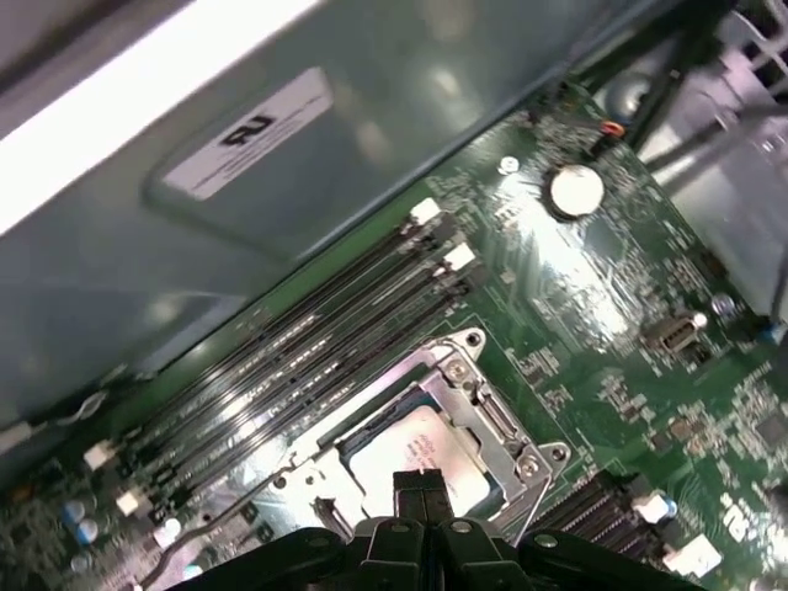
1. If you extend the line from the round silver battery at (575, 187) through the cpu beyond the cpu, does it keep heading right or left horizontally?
Left
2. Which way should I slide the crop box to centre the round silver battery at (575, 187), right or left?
Right
